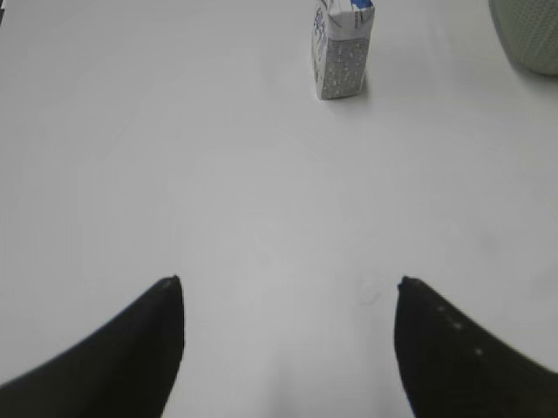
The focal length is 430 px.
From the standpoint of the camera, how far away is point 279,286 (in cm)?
33.8

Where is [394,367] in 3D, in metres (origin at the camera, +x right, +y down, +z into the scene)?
(0.082, 0.123, 0.312)

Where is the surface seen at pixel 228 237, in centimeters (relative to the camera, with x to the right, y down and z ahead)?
(-4.4, 3.3, 35.6)

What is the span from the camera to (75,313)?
0.334 m

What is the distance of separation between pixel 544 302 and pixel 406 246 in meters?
0.107

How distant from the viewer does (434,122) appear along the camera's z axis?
393 mm

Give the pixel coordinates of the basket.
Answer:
(532, 35)

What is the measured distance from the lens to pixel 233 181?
0.376 metres

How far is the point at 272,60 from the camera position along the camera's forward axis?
1.407 feet

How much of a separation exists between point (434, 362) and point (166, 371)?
63 mm

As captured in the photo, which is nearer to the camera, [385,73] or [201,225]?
[201,225]

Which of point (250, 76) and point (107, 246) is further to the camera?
point (250, 76)

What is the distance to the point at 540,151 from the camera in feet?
1.236

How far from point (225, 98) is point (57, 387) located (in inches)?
14.42

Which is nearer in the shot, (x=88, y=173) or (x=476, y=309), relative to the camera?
(x=476, y=309)

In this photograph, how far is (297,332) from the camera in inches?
12.74

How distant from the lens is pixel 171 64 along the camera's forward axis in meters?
0.432

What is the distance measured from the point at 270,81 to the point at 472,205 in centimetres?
21.6
